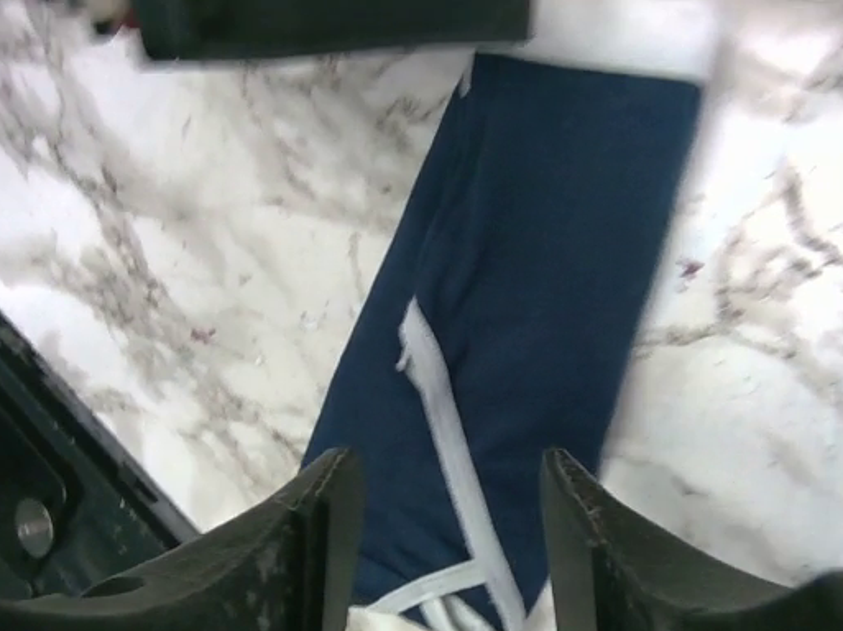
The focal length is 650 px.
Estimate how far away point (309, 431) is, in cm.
25.6
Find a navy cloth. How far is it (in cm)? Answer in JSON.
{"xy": [528, 244], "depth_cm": 20.5}
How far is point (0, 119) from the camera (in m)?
0.321
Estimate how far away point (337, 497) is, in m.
0.126
